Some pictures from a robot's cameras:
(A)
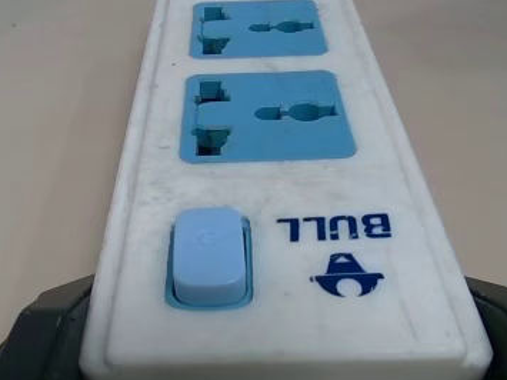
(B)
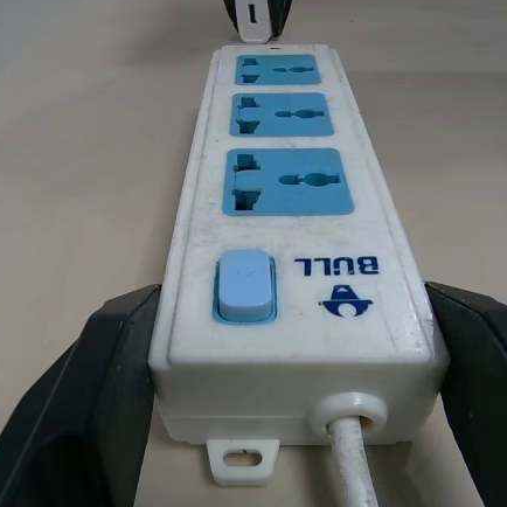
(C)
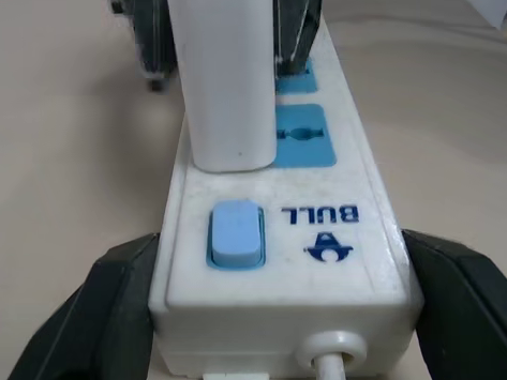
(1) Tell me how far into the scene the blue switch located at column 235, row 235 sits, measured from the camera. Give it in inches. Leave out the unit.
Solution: 3.6
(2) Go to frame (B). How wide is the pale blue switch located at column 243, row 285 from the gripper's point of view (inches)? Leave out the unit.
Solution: 0.5
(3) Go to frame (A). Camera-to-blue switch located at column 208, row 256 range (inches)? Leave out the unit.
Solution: 3.2
